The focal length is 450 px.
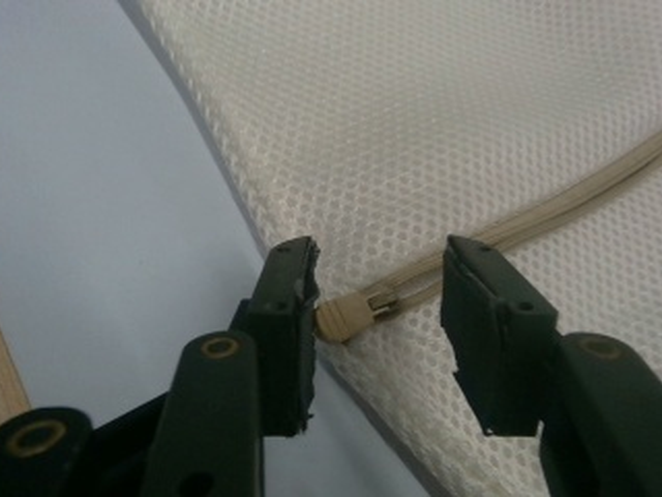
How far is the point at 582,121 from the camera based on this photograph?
16.6 cm

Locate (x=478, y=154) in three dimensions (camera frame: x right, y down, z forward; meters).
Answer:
(0.050, -0.032, 0.152)

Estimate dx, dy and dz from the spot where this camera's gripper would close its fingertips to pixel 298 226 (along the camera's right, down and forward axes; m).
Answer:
(-0.020, -0.014, 0.008)

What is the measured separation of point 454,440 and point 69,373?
0.095 m

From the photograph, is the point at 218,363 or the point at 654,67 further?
the point at 654,67

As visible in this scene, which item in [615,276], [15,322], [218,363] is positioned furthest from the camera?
[615,276]

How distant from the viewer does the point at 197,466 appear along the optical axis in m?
0.047

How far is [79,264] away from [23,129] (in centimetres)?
4.7

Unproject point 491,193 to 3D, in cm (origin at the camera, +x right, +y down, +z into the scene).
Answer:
(5.3, -1.8, 14.6)

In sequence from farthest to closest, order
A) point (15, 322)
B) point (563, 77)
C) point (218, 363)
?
point (563, 77), point (15, 322), point (218, 363)

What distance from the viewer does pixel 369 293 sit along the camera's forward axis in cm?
10.6

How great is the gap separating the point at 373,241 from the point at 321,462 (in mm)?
59

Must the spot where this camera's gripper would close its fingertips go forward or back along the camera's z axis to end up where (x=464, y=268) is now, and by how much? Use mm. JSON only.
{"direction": "back", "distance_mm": 25}

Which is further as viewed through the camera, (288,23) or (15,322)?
(288,23)

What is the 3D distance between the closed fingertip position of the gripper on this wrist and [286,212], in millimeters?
32

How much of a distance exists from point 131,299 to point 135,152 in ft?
0.154

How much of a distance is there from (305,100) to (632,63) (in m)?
0.137

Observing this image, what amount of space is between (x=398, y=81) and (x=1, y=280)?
0.446 feet

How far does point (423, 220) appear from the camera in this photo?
127 mm

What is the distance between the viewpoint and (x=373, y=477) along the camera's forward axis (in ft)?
0.382

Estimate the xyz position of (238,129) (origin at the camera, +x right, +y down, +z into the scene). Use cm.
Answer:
(-2.9, -3.7, 14.2)

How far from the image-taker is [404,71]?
161 mm

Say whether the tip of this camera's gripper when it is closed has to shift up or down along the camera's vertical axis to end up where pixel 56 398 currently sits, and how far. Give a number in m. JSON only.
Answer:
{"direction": "down", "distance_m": 0.029}

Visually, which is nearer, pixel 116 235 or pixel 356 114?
pixel 116 235

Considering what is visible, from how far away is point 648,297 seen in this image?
5.56 inches

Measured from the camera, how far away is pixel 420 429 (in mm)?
99

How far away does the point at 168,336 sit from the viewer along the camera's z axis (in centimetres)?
12.1
